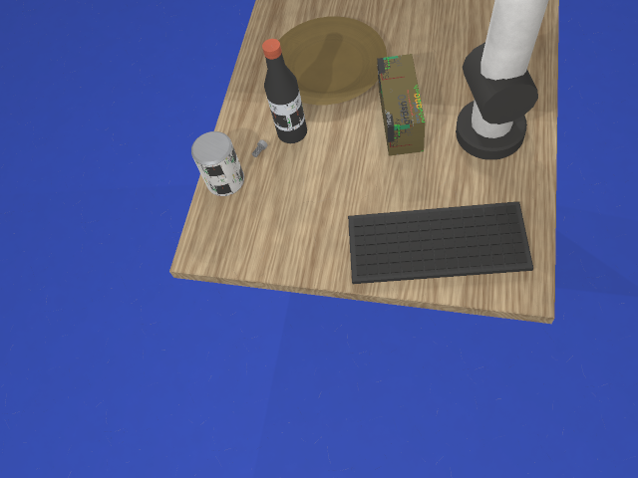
<question>Going by depth from the camera, is the bottle near 283,96 the nearer one relative to the spot at 363,20?</question>
<answer>yep</answer>
<question>Need to know the nearer one: the spot at 321,95 or the can near 217,163. Reply in plain English.</question>
<answer>The nearer to the camera, of the spot at 321,95 and the can near 217,163, is the can near 217,163.</answer>
<question>Depth of the keyboard near 439,243 from the viewer? Reply in plain English.</question>
<answer>The distance from the camera to the keyboard near 439,243 is 1.10 m.</answer>
<question>Quick check: how far is the keyboard near 439,243 from the can near 217,163? Reply in plain English.</question>
<answer>The keyboard near 439,243 and the can near 217,163 are 0.41 m apart.</answer>
